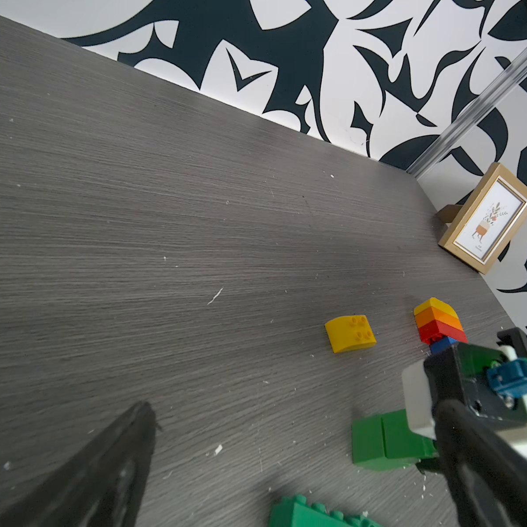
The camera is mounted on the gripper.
[request] In its own camera frame, must the tool tip rise or drop to point straight at the green lego brick located at (407,445)?
[reply] Down in the wrist-cam view.
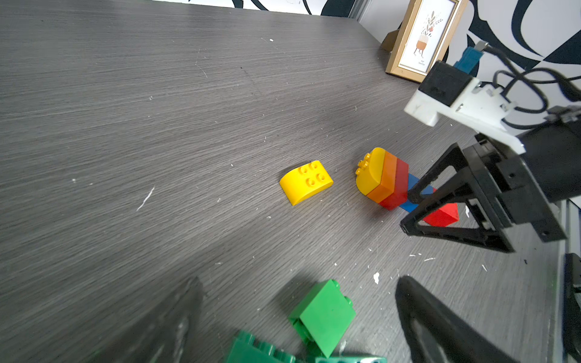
[request] In its own camera frame, must the tool tip rise or drop to point straight at the square green brick located at (321,318)?
[reply] Down in the wrist-cam view.
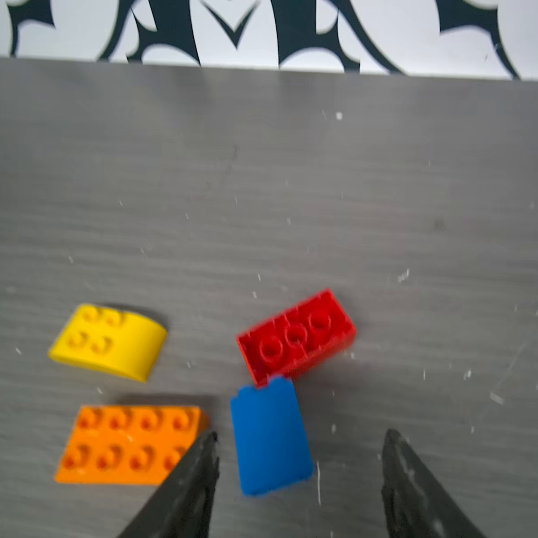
[request] In its own camera frame, must the tool tip rise or drop to point straight at the orange brick located at (129,445)?
[reply] Down in the wrist-cam view.
